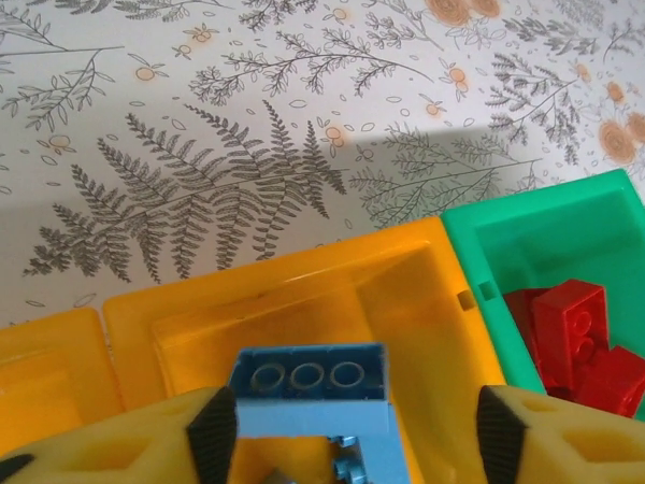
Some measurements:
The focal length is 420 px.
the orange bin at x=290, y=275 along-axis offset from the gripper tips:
49 mm.
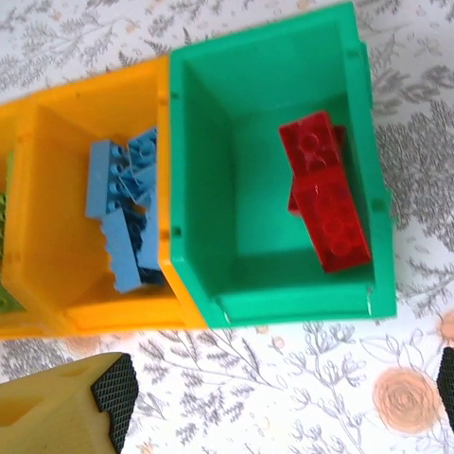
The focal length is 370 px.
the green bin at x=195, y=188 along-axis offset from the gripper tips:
147 mm.
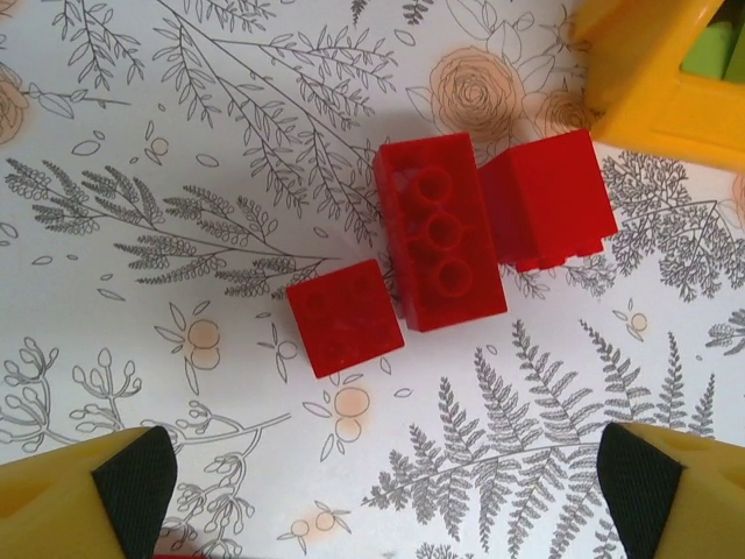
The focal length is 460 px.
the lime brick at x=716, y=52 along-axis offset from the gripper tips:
112 mm.
